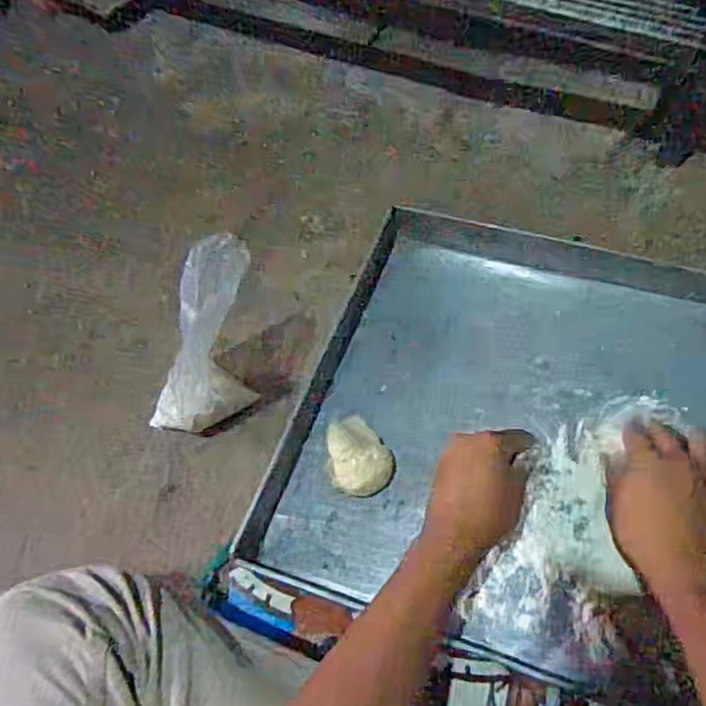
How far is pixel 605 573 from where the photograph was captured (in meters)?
0.530

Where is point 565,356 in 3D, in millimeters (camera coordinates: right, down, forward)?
(221, 4, 638)

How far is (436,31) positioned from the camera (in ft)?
2.447

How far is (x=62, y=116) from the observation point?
1.901 feet

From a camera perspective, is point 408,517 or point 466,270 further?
point 466,270

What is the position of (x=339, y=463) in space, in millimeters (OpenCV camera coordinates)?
(-11, 100, 576)

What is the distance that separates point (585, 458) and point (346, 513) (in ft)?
0.759

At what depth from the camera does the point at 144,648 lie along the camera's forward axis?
410 mm

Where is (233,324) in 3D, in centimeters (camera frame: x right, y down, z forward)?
(-12.7, -3.0, 69.1)

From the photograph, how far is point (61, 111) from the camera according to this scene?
1.892 ft

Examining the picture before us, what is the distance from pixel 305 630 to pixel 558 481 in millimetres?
260

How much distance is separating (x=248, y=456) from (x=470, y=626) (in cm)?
27.5

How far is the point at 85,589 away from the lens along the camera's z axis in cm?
43.7

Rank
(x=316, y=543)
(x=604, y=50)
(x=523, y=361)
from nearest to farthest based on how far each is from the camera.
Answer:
(x=316, y=543)
(x=523, y=361)
(x=604, y=50)

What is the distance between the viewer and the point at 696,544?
0.435m

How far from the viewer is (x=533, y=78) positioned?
0.768 metres

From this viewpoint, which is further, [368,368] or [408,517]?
[368,368]

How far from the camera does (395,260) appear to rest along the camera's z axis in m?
0.710

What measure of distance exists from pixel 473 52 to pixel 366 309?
13.96 inches

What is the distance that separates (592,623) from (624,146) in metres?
0.557

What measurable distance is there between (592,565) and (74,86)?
626 mm

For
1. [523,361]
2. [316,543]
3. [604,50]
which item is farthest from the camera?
[604,50]
